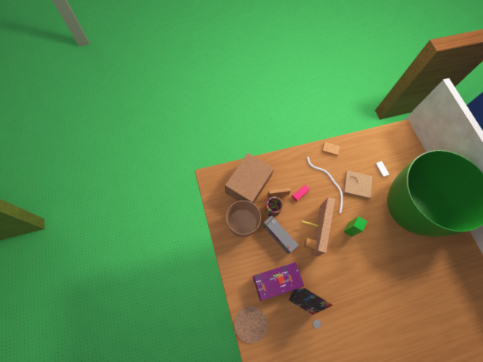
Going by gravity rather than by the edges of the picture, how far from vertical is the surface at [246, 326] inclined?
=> 90°.
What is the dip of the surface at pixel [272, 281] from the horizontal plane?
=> 0°.
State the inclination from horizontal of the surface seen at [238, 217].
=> 0°.
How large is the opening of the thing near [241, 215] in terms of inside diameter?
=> 10 cm.
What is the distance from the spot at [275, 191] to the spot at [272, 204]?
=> 5 cm.
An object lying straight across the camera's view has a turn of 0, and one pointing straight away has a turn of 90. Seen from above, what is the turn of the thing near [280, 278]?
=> 17°.
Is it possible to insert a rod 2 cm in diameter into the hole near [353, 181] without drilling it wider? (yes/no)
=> Yes.
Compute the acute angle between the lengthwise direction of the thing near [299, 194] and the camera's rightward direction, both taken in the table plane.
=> 41°.
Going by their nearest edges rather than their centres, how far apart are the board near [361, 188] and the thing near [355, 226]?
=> 10 cm.
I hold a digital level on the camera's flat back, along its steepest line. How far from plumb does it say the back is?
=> 68°.
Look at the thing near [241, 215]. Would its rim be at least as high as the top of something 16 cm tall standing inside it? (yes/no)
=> No.
